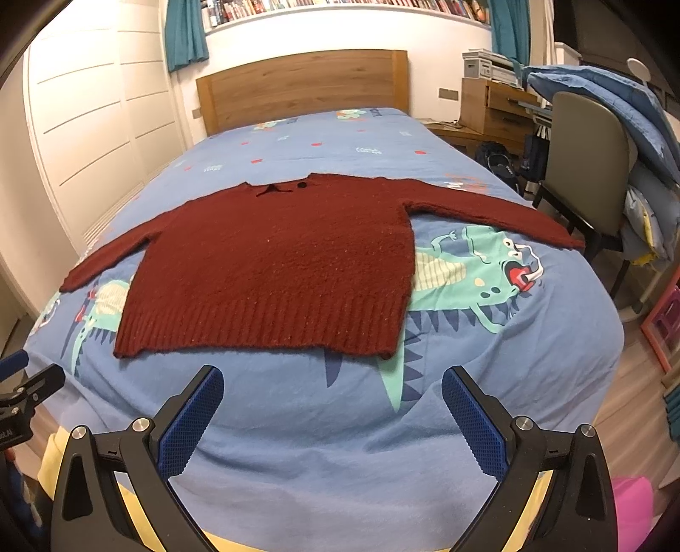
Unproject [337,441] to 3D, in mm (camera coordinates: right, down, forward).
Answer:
(2, 137, 209)

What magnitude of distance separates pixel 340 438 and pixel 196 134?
2.469 metres

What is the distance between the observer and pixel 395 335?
0.254 m

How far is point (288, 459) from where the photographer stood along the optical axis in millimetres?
199

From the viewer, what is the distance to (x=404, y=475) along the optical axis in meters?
0.177

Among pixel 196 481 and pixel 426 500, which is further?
pixel 196 481

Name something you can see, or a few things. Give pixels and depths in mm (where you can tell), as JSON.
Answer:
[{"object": "grey chair", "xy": [591, 170]}, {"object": "wooden desk", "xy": [493, 111], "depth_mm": 1268}]

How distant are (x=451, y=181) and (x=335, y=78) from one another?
1566mm

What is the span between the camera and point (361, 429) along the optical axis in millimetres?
213

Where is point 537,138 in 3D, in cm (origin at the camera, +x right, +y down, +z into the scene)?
(132.3, -99.1, 111.2)

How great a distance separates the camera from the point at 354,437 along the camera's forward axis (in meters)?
0.209

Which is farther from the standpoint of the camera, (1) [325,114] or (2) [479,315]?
(1) [325,114]

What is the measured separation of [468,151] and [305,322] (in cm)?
189.4

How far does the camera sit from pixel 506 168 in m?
1.400

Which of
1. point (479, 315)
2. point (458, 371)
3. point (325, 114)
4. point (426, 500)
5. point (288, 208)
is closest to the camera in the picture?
point (458, 371)

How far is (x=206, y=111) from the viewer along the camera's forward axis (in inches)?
61.76

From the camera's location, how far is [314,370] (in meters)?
0.248

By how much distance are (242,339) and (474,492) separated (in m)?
0.278
